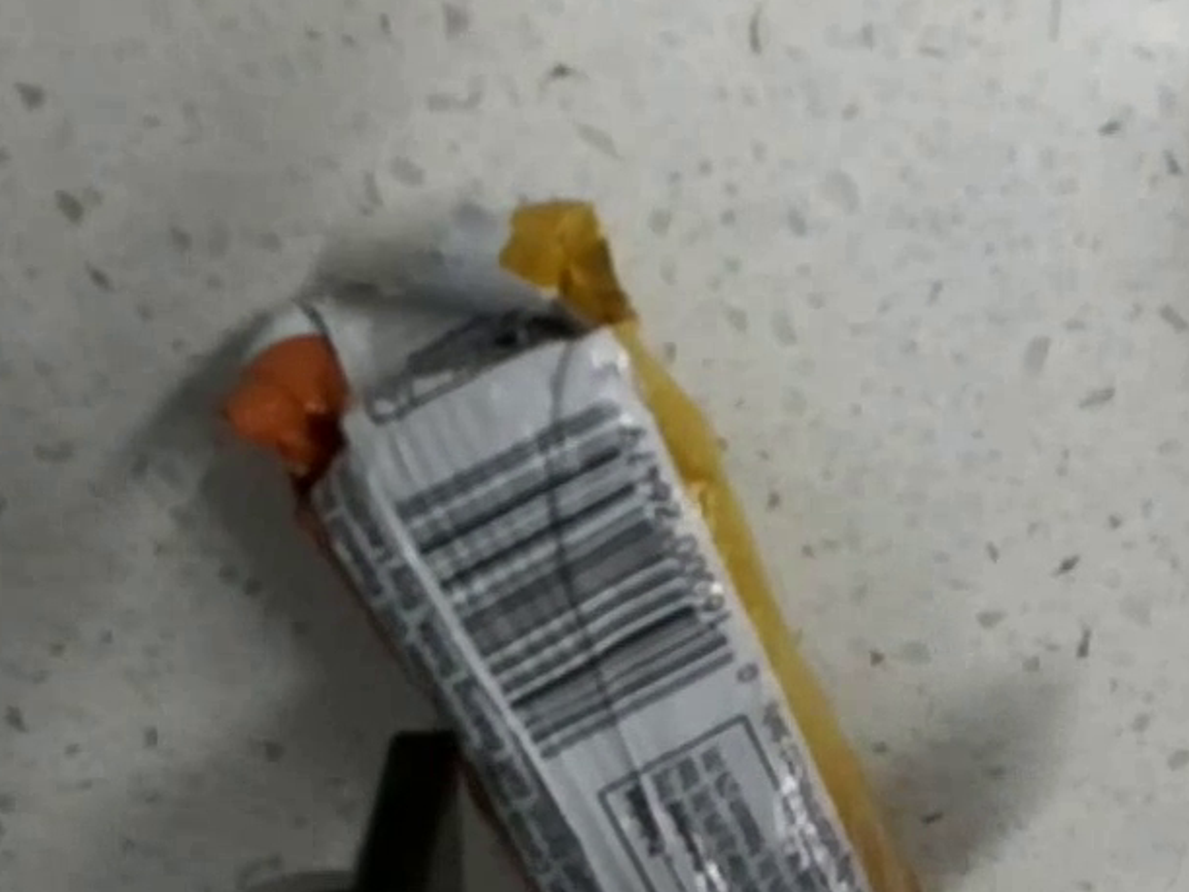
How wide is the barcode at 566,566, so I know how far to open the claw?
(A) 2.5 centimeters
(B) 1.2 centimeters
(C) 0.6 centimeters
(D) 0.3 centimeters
(A)
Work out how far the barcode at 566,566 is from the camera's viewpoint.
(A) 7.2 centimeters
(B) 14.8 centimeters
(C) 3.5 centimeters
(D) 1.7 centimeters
(B)
